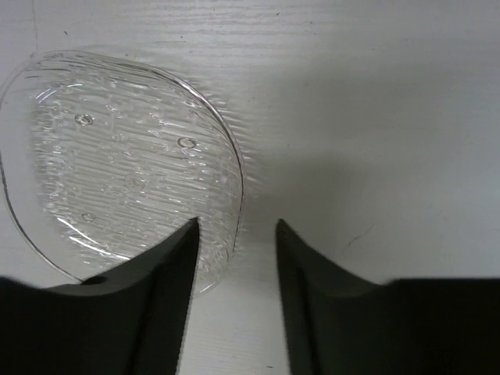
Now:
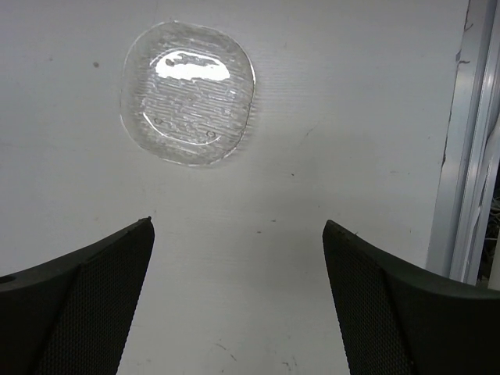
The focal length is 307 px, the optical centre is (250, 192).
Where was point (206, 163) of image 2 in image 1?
hidden
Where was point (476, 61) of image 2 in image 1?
out of view
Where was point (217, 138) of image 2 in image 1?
hidden
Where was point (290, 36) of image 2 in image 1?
[317, 62]
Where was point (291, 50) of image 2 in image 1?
[321, 92]
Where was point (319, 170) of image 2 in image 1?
hidden
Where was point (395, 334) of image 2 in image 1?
on the gripper
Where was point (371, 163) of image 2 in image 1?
hidden
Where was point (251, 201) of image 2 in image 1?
[254, 331]
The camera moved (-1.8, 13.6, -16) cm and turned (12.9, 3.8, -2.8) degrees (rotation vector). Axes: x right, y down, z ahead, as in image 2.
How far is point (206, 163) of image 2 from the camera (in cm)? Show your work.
Match in image 1: hidden, so can't triangulate
Depth: about 35.0 cm
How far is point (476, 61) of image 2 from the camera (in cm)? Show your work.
Match in image 1: out of view, so can't triangulate
Depth: about 30.4 cm
